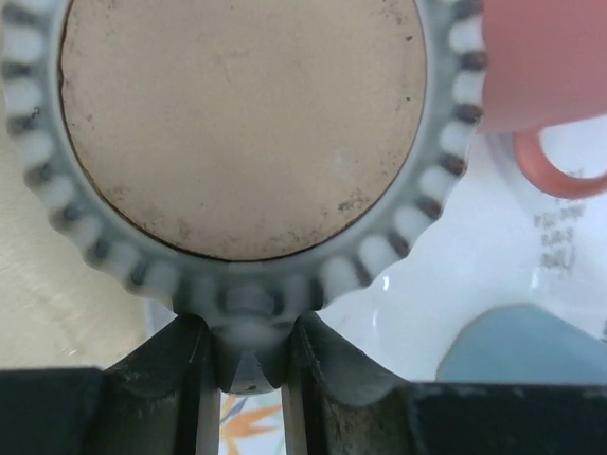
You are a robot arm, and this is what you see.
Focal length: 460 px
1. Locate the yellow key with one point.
Yellow key not visible
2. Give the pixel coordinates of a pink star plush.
Not found
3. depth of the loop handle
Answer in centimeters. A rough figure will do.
20 centimeters
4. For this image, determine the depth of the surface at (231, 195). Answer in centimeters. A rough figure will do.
9 centimeters
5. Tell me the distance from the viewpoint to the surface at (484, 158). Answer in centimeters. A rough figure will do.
23 centimeters
